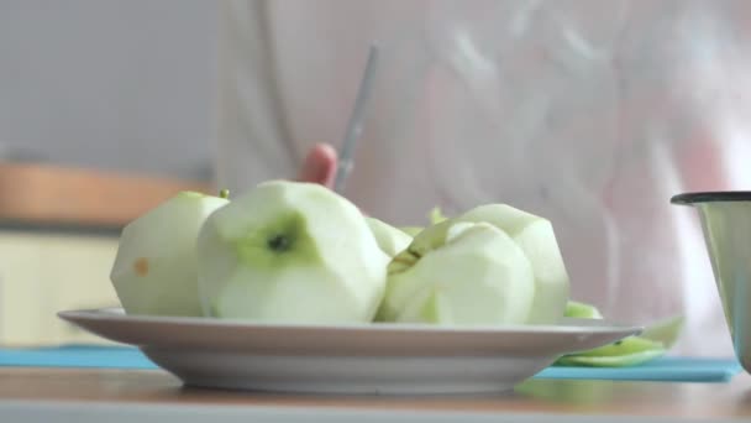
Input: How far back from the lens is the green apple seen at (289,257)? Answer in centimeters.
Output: 80 cm
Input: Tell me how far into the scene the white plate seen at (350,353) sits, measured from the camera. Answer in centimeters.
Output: 80 cm
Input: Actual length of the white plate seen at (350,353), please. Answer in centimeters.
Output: 24 cm
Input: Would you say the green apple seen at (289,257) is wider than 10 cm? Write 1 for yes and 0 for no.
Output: 0
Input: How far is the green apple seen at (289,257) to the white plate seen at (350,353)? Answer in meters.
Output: 0.05 m
